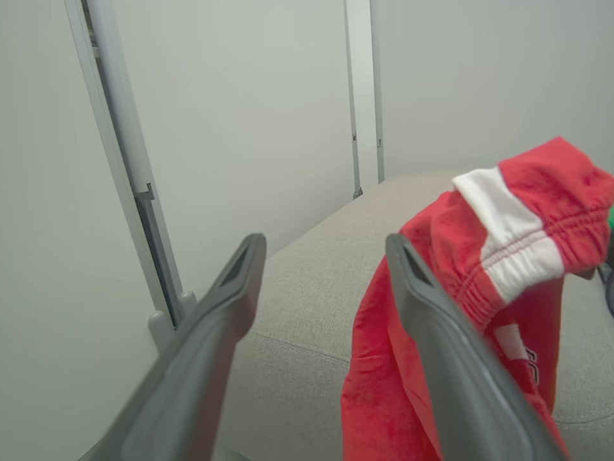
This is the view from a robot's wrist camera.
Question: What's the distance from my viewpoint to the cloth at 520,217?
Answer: 4.0 inches

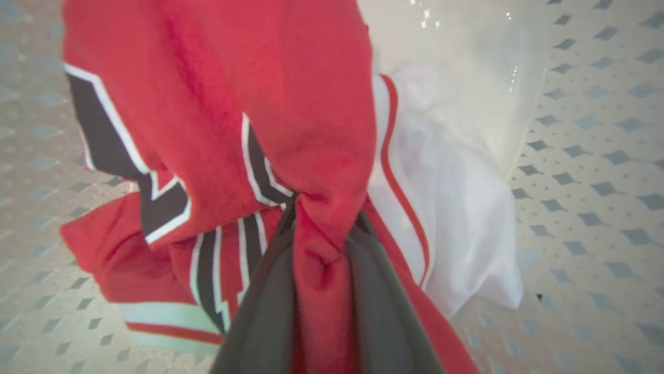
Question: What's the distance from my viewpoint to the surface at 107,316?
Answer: 5.0 inches

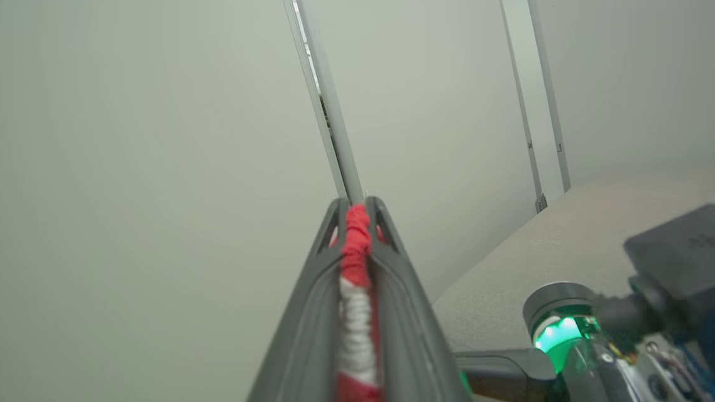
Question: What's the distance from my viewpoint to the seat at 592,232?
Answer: 27.1 inches

